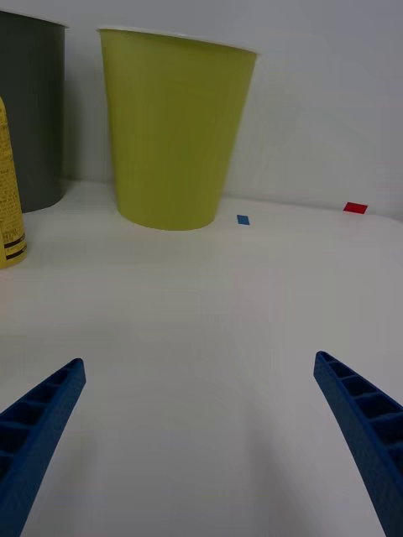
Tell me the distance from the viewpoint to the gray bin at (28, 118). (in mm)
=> around 399 mm
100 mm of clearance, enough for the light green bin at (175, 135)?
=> no
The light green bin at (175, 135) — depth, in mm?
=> around 397 mm
